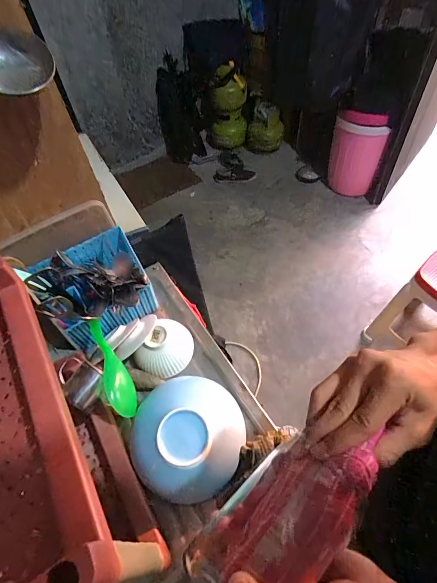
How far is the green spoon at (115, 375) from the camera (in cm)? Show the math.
Opposite edges: (95, 318), (129, 418)
Real size across the line of sight ≈ 16.6 cm
Size in the image = √((129 - 95)² + (418 - 318)²) = 106 px
Focal length ≈ 330 px
Depth = focal length × real size / size in the image = 330 × 16.6 / 106 = 51.7 cm
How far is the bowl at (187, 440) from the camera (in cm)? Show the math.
Opposite edges: (187, 375), (187, 505)
Real size across the line of sight ≈ 18.6 cm
Size in the image = 505 - 375 = 130 px
Depth = focal length × real size / size in the image = 330 × 18.6 / 130 = 47.2 cm
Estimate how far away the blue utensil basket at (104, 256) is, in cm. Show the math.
Opposite edges: (40, 261), (93, 351)
Real size across the line of sight ≈ 18.2 cm
Size in the image = √((93 - 40)² + (351 - 261)²) = 104 px
Depth = focal length × real size / size in the image = 330 × 18.2 / 104 = 57.8 cm
